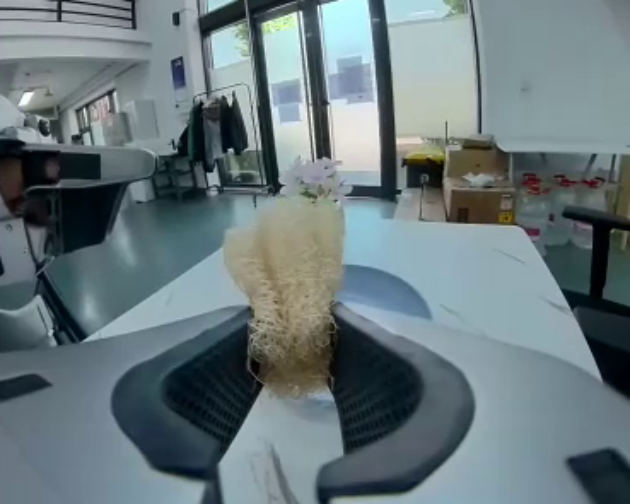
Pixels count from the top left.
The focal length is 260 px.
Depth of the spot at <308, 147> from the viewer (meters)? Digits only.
2.96
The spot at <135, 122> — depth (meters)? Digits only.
3.21
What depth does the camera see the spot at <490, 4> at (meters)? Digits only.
1.31
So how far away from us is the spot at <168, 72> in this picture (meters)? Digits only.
2.85
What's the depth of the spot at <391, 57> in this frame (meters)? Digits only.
2.10
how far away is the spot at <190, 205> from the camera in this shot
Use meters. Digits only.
3.37
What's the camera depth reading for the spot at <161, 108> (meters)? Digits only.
3.23
